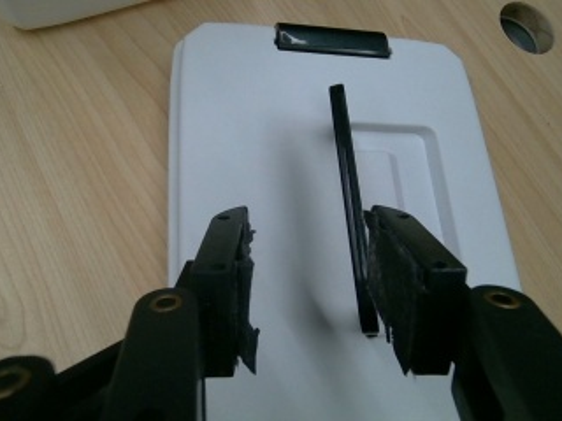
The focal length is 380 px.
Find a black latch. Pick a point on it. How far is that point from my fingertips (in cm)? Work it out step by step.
Where the fingertips would meet: at (307, 232), depth: about 11.2 cm
Black latch: at (332, 41), depth: about 22.1 cm
Ahead = object depth - fingertip depth = 22.1 - 11.2 = 10.9 cm
Right of the fingertips: about 2.4 cm
Down from the fingertips: about -10.5 cm
Straight-line distance = sqrt(ahead^2 + right^2 + down^2) = sqrt(10.9^2 + 2.4^2 + (-10.5)^2) = 15.3 cm
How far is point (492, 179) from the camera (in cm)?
21.9
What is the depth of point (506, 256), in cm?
20.6
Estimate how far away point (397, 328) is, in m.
0.083
